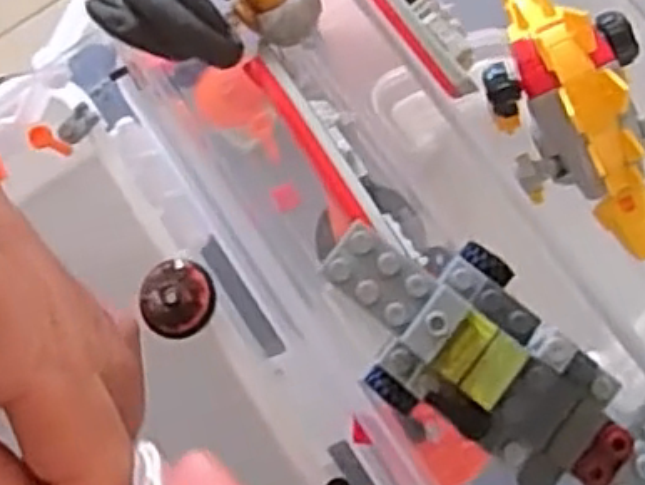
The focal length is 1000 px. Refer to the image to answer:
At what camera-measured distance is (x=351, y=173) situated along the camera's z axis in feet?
0.843

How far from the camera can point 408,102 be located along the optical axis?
0.367 metres

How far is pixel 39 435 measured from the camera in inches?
8.52

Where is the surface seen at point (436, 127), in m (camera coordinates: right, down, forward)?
(0.042, -0.042, 0.364)

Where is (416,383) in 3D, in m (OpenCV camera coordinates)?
(0.022, 0.032, 0.237)

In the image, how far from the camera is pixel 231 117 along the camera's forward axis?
0.310 m

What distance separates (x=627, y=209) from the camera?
24.2 cm

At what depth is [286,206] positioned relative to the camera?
1.004 ft

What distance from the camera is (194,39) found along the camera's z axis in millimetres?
254

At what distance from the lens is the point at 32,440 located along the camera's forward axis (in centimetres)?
21.8

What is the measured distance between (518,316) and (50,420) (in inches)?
4.18

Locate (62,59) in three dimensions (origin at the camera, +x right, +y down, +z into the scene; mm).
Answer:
(-80, -56, 301)

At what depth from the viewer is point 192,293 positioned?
29.9 cm
